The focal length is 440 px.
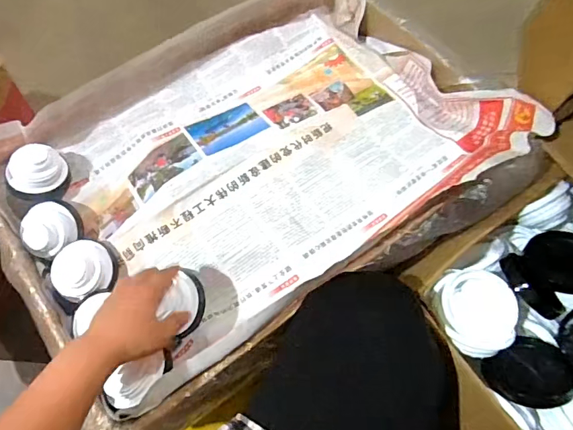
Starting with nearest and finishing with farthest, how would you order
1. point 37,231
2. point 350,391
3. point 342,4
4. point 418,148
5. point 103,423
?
1. point 103,423
2. point 37,231
3. point 350,391
4. point 418,148
5. point 342,4

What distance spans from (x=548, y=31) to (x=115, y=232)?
0.638 meters

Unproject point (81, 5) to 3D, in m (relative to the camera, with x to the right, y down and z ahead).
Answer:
(-0.613, -0.627, 1.239)

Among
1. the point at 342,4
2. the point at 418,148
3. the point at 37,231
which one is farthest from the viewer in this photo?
the point at 342,4

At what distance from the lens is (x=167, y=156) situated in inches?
25.09

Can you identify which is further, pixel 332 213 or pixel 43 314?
pixel 332 213

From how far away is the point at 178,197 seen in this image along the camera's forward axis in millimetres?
618

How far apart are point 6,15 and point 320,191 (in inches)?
48.73

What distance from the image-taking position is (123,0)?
123.4 centimetres

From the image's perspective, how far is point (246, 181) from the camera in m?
0.638

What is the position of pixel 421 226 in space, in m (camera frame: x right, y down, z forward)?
(0.166, 0.013, 0.595)

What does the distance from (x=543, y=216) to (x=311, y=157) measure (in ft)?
1.040

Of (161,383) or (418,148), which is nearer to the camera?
(161,383)

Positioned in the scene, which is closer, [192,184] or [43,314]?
[43,314]

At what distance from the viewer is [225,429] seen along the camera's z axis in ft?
1.469

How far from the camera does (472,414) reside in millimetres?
538

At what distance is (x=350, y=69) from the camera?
749mm

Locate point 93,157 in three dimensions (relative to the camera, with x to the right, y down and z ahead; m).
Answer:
(-0.295, -0.088, 0.639)

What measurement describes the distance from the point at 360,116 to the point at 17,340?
773mm

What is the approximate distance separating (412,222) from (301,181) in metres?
0.160

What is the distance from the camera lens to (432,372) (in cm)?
58.7

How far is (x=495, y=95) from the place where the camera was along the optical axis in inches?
26.23

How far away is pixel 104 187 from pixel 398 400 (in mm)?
499
